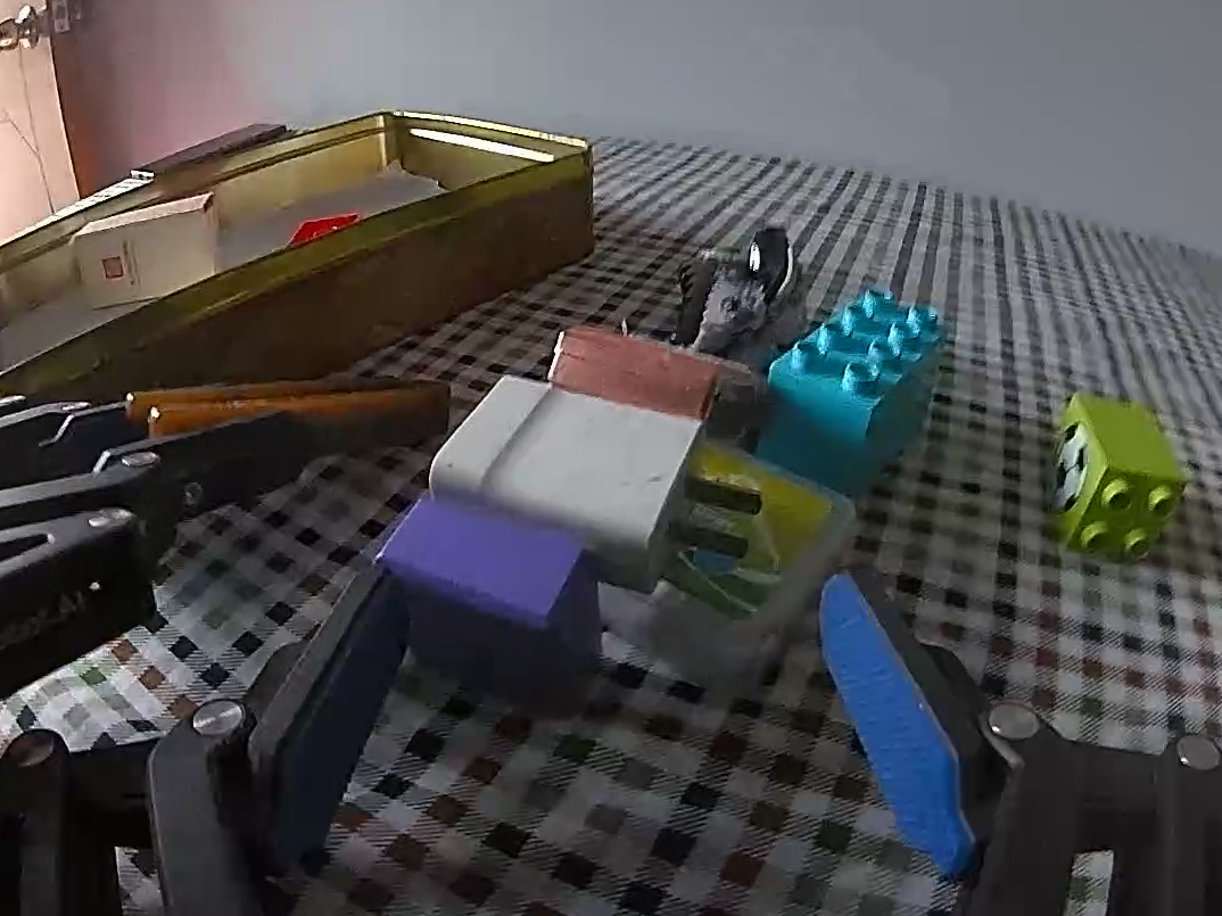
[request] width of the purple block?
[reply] 43 millimetres
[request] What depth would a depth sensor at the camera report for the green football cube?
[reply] 149 millimetres
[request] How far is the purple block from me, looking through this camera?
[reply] 115 millimetres
